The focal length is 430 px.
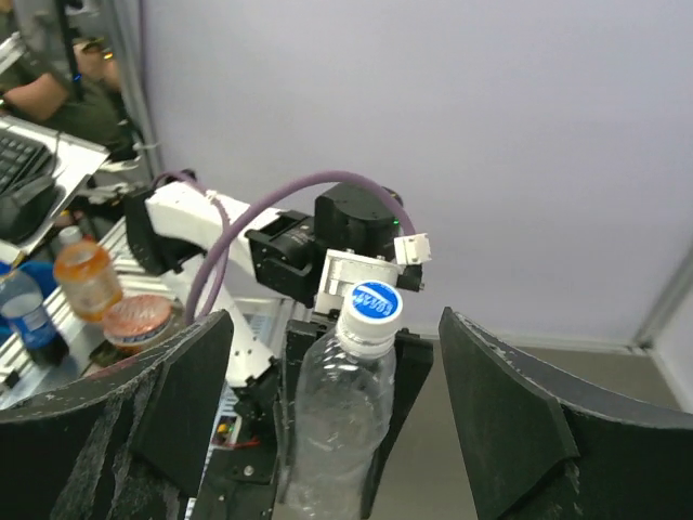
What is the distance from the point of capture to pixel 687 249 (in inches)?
30.89

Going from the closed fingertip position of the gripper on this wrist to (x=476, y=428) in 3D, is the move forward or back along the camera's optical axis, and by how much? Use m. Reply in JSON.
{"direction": "back", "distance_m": 0.039}

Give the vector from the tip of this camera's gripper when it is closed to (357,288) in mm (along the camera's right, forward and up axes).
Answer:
(10, 70, 7)

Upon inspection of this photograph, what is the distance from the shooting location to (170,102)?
71.1 cm

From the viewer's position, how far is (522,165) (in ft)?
2.36

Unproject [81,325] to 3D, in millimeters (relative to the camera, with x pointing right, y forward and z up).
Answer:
(-547, 869, -128)

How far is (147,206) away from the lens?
503 mm

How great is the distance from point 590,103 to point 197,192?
0.59 m

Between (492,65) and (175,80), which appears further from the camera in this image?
(175,80)

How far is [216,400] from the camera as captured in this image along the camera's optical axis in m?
0.13

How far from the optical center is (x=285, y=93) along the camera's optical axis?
2.241 ft

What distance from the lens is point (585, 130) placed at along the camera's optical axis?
672mm

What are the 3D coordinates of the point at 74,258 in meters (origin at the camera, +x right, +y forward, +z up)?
(-0.516, 0.797, 0.010)

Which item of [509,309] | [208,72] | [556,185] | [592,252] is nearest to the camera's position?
[208,72]

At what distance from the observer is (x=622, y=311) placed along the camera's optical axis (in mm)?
890

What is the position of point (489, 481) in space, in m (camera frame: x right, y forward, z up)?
(0.034, 0.100, -0.052)

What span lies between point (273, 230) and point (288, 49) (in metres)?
0.36

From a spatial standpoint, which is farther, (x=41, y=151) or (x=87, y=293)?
(x=87, y=293)

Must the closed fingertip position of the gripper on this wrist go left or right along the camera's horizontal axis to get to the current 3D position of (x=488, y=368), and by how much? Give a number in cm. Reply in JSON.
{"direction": "right", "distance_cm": 3.7}

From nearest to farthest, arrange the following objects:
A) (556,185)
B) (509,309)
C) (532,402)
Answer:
1. (532,402)
2. (556,185)
3. (509,309)

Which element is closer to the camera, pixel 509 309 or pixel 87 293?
pixel 87 293

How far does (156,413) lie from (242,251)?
359 millimetres

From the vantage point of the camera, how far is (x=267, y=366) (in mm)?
614

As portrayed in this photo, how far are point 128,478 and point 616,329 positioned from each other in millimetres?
1062

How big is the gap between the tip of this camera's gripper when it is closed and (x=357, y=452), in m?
0.14

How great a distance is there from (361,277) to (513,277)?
2.295 feet

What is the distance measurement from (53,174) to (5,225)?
10.0 centimetres
